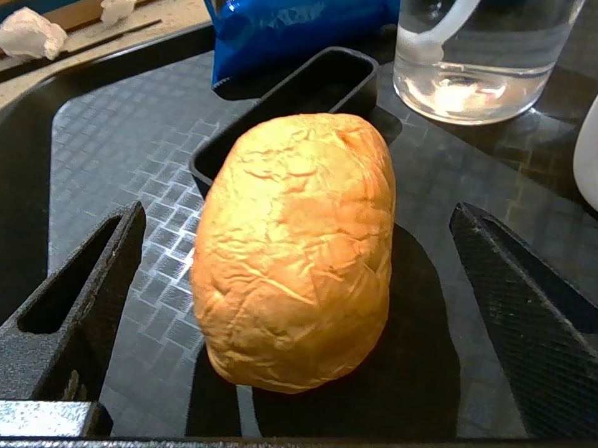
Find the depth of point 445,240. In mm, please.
158 millimeters.

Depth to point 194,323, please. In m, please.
0.150 meters.

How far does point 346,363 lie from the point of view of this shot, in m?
0.109 meters.

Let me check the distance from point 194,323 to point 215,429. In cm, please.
3.9 centimeters.

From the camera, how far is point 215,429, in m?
0.128 meters.

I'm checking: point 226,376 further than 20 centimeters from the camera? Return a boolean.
False

